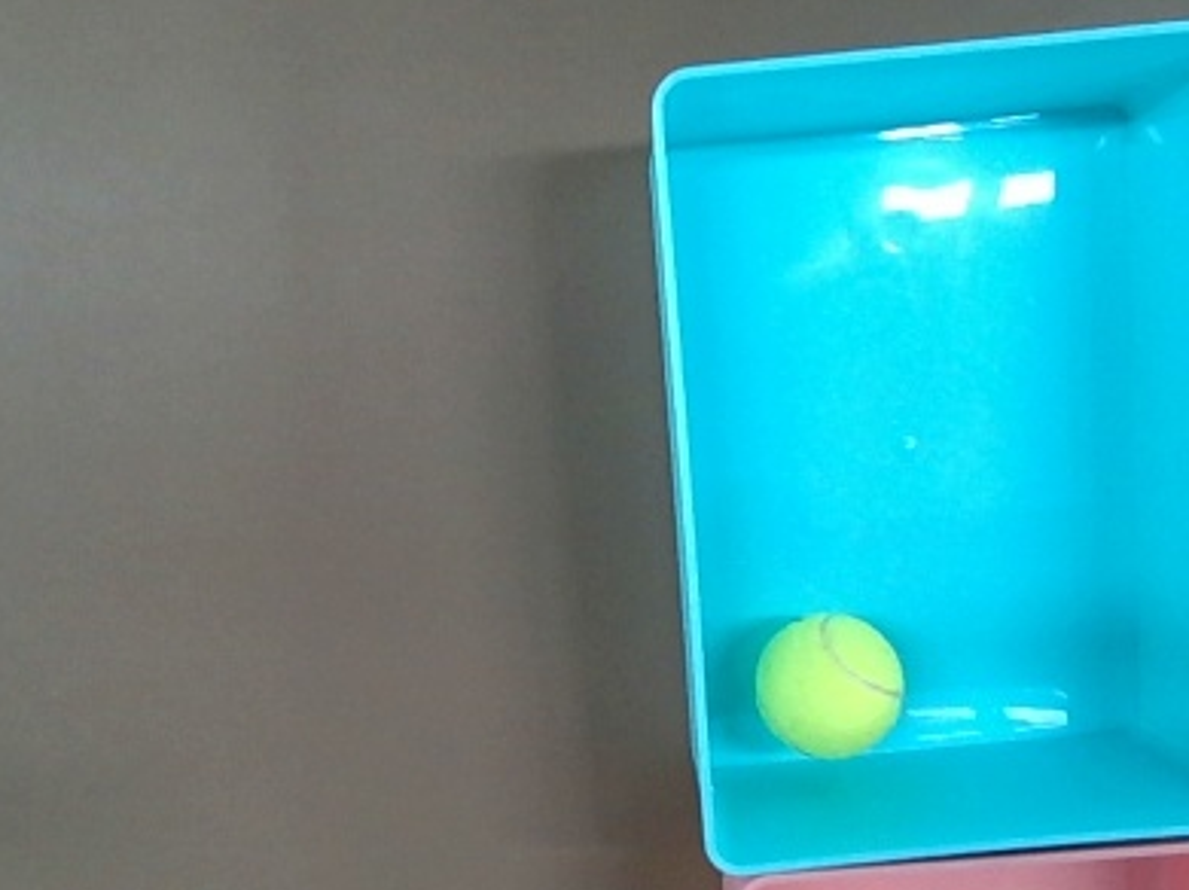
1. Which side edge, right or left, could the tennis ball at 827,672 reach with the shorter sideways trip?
Right.
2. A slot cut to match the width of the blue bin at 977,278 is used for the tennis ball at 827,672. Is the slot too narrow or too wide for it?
Too wide.
